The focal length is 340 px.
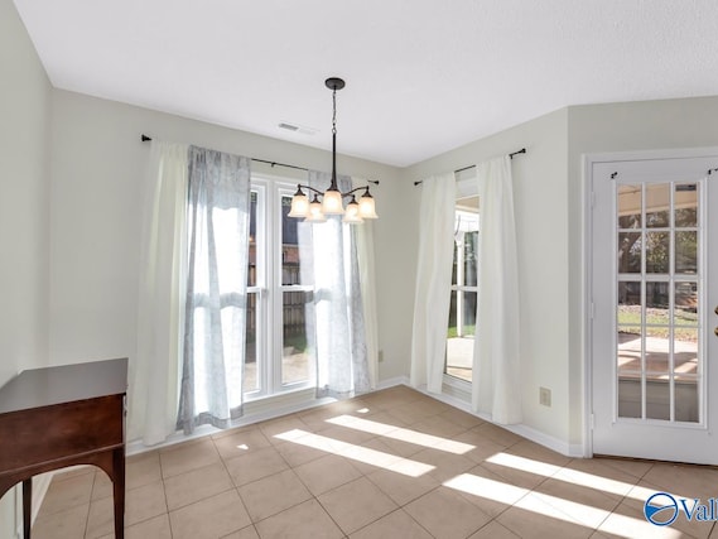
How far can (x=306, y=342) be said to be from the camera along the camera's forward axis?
3.43 meters

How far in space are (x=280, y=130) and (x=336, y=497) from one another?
9.39ft

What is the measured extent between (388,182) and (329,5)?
8.13 feet

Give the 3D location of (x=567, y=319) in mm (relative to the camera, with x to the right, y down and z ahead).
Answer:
(1587, 382, 2509)

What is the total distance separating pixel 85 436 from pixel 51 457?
0.36 ft

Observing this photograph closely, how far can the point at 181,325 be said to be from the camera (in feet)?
8.80

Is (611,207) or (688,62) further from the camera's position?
(611,207)

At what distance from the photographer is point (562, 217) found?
254 centimetres

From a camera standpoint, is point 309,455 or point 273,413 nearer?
point 309,455

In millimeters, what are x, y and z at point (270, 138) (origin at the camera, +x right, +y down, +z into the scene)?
(-820, -1230, 3190)

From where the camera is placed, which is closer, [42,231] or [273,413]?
[42,231]

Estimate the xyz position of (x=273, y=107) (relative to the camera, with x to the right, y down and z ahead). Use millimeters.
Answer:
(-651, -1237, 2605)

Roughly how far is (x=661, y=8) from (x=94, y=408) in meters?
3.06

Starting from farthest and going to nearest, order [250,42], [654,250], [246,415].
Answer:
[246,415] > [654,250] > [250,42]

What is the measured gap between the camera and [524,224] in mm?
2826

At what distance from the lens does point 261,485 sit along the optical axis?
7.28ft

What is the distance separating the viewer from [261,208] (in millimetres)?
3233

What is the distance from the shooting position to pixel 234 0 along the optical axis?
5.15 ft

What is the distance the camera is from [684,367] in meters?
2.33

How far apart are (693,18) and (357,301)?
2986 millimetres

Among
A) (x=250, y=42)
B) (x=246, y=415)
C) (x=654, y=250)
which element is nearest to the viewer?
(x=250, y=42)

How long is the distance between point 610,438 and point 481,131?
2.68 meters

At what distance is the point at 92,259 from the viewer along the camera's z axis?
246 cm
